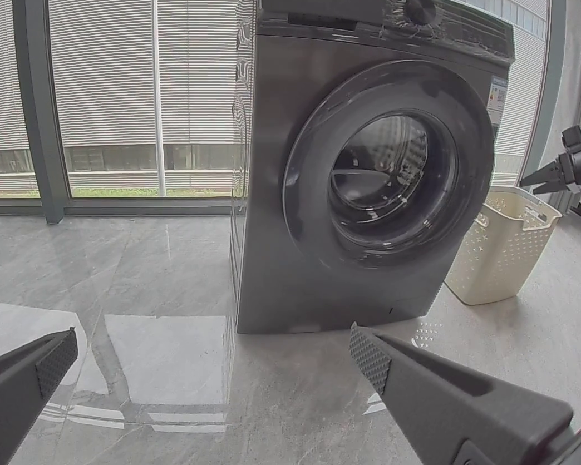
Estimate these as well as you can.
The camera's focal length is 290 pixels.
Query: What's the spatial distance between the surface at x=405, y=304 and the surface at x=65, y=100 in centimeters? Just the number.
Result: 149.7
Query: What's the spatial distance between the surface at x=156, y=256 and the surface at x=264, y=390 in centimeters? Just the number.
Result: 61.6
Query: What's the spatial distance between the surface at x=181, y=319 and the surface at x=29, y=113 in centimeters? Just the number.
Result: 98.5
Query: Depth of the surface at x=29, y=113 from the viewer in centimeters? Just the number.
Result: 75.0
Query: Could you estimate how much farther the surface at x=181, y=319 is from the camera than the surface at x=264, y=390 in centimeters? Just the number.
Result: 12.3
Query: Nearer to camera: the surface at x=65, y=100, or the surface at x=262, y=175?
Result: surface at x=262, y=175
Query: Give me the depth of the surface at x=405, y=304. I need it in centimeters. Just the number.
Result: 85.3
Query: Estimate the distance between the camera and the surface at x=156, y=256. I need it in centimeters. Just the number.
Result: 98.9
